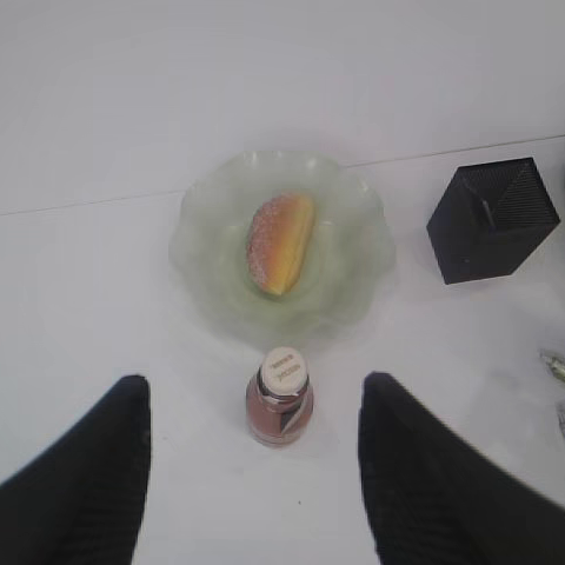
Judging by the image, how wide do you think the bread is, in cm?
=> My estimate is 6 cm.
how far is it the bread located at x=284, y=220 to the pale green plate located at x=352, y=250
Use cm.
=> Around 8 cm, point to point.
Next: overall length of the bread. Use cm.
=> It's 10 cm long.
